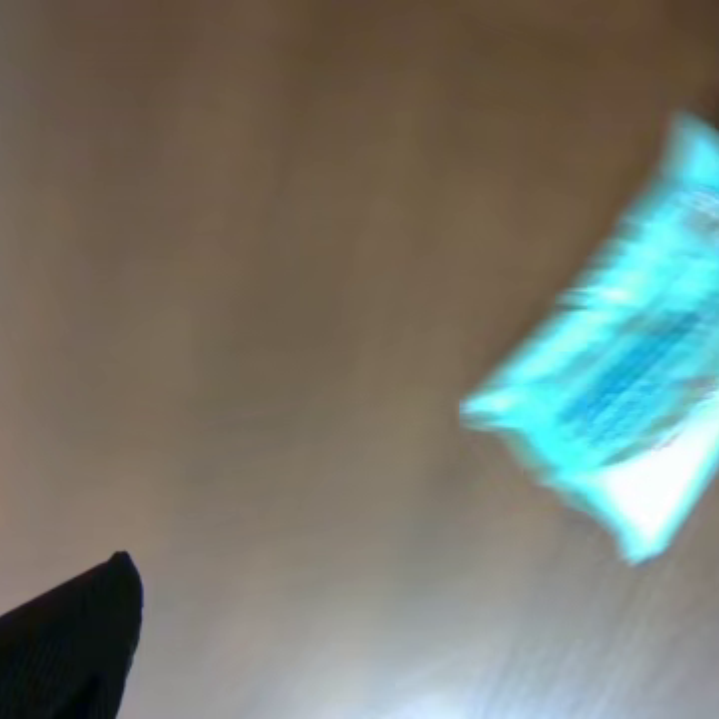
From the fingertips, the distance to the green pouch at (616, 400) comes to 12.7 cm.
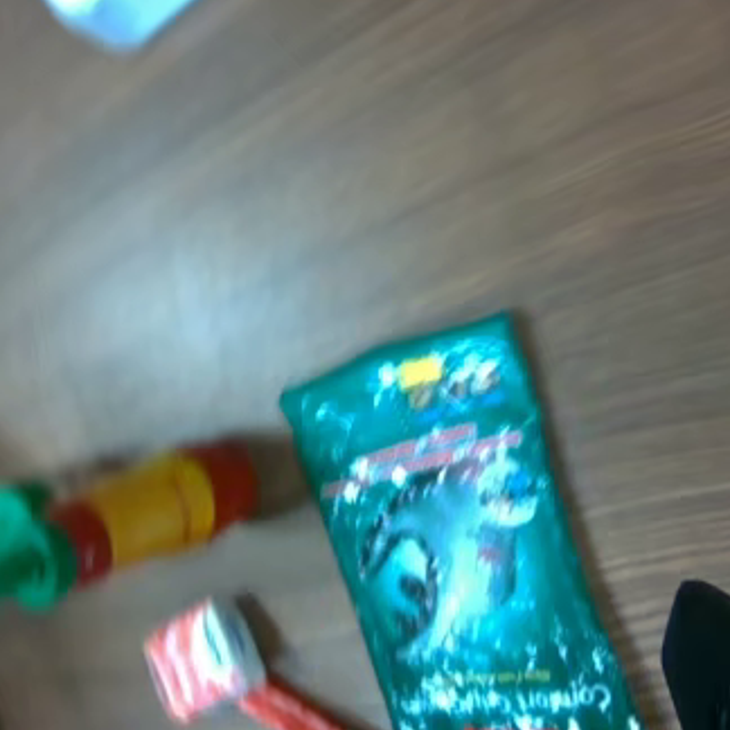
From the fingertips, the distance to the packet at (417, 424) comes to 29.1 cm.
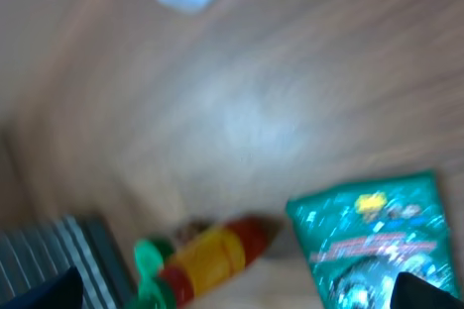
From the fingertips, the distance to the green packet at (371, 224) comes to 22.8 cm.
